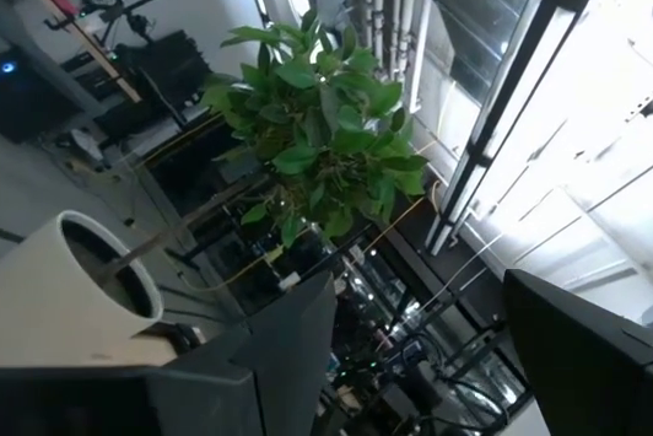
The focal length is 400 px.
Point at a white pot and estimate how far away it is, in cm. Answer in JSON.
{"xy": [55, 321], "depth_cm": 32.7}
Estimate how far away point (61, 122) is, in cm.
309.5
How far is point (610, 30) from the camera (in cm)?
213.9
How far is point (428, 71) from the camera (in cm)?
377.8
